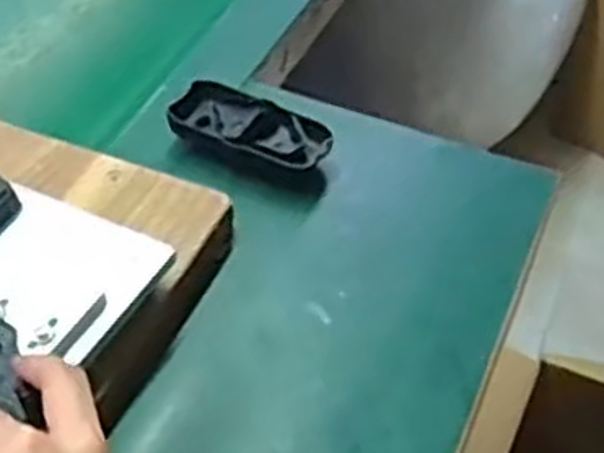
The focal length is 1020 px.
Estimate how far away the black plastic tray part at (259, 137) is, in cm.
70.4
